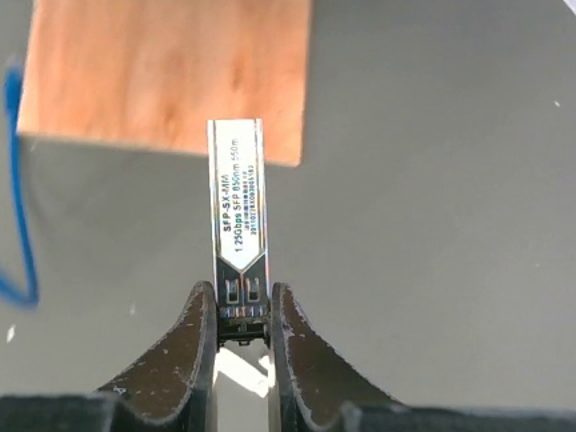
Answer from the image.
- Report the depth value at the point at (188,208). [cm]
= 41.9
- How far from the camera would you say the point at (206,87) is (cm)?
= 42.4
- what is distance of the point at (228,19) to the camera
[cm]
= 43.5
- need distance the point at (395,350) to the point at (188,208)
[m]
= 0.211
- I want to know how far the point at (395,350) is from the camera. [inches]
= 17.7
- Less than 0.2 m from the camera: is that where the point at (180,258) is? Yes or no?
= no
